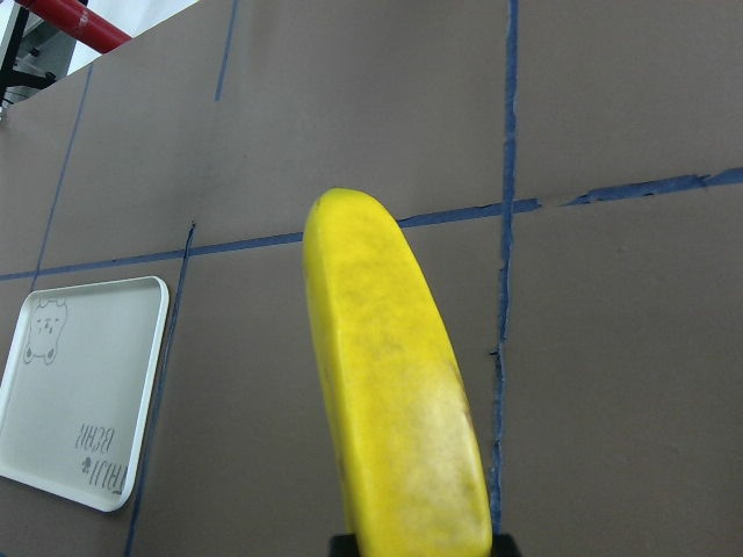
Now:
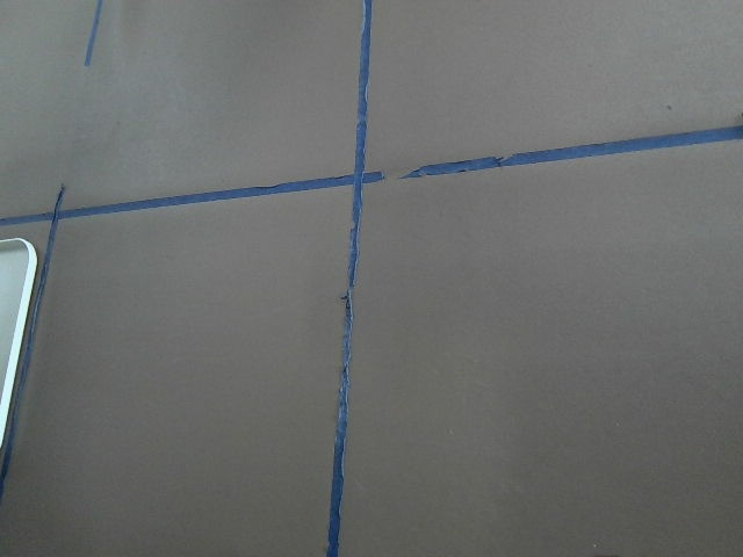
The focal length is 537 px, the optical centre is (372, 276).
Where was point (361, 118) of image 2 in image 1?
[509, 136]
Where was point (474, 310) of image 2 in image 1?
[673, 378]
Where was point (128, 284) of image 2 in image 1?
[253, 326]
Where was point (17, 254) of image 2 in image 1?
[151, 292]
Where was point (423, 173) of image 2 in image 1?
[592, 199]
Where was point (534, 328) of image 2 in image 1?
out of view
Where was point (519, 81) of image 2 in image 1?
[725, 75]
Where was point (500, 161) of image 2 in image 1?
[705, 180]
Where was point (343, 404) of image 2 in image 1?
[495, 487]
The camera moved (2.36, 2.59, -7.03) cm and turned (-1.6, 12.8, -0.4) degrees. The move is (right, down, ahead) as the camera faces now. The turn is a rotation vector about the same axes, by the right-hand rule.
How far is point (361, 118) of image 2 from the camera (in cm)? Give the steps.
In image 1: (509, 136)
Lens distortion: small
Without the rotation = (509, 136) rotated by (1.6, -12.8, 0.4) degrees = (388, 125)
Parallax in x = 388 − 361 = 27 px
Pixels from centre = 388 − 372 = 16 px
Depth = (focal length × move right − pixels from centre × move ahead) ÷ parallax = (537 × 2.36 − 16 × (-7.03)) ÷ 27 = (1267.32 − (-112.48)) ÷ 27 = 1379.8 ÷ 27 = 51.1 cm
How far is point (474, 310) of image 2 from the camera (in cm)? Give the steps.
In image 1: (673, 378)
Lens distortion: small
Without the rotation = (673, 378) rotated by (1.6, -12.8, 0.4) degrees = (529, 356)
Parallax in x = 529 − 474 = 55 px
Pixels from centre = 529 − 372 = 157 px
Depth = (focal length × move right − pixels from centre × move ahead) ÷ parallax = (537 × 2.36 − 157 × (-7.03)) ÷ 55 = (1267.32 − (-1103.71)) ÷ 55 = 2371.03 ÷ 55 = 43.1 cm
